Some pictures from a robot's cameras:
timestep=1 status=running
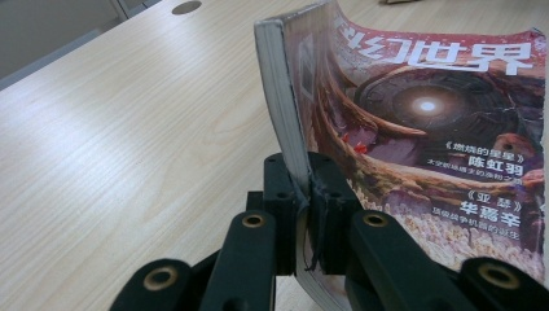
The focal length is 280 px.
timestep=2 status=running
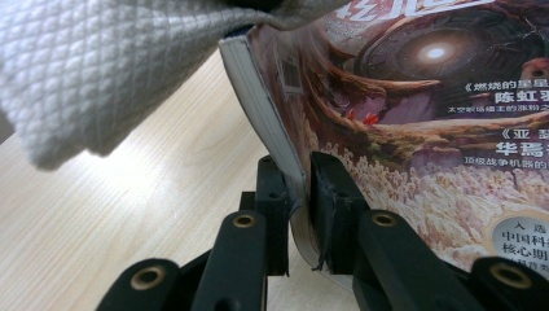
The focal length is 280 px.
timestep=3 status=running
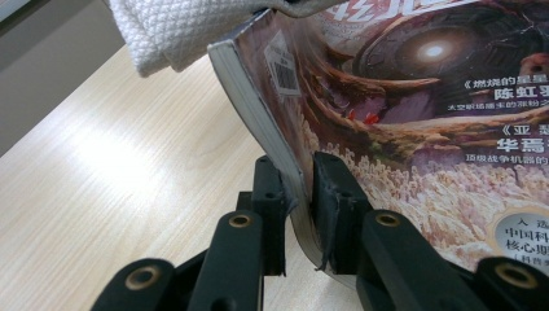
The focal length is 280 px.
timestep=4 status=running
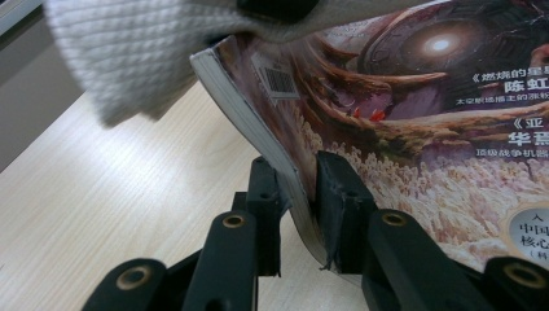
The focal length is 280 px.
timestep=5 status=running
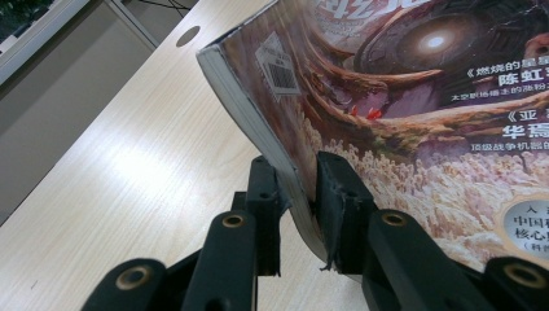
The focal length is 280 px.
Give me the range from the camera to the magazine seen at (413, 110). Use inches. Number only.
6.4
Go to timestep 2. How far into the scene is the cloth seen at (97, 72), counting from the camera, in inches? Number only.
1.8
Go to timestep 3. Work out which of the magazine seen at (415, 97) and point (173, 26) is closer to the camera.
point (173, 26)
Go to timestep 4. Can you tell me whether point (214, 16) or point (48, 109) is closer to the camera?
point (214, 16)
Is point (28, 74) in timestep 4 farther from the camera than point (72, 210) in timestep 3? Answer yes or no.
Yes.
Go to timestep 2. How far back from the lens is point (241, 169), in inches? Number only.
7.7
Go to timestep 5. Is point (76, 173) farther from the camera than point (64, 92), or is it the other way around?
point (64, 92)
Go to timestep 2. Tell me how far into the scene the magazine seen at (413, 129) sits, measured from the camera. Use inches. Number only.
5.9
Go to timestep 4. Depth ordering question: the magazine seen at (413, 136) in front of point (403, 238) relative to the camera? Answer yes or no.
No.
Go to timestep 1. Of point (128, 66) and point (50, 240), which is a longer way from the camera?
point (128, 66)
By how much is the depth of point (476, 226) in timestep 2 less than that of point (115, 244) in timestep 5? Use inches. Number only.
5.5
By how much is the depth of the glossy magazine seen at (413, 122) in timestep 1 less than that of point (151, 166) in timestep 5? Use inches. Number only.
3.6
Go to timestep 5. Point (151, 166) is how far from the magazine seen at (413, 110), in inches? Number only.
9.4
